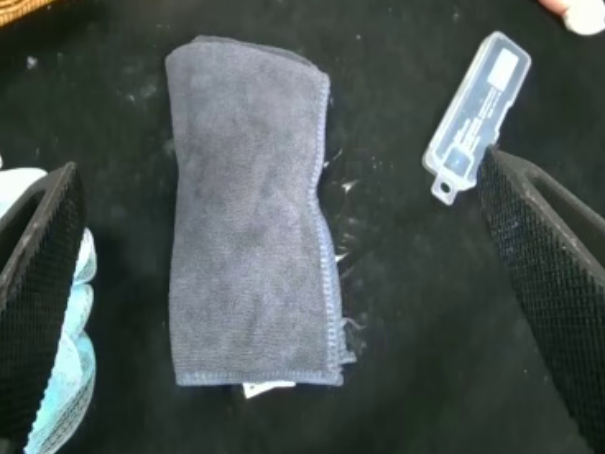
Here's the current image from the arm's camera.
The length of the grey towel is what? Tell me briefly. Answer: 6.8 inches, roughly.
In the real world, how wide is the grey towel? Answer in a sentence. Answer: I'd say 3.1 inches.
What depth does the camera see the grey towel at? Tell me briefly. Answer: Somewhere near 10.5 inches.
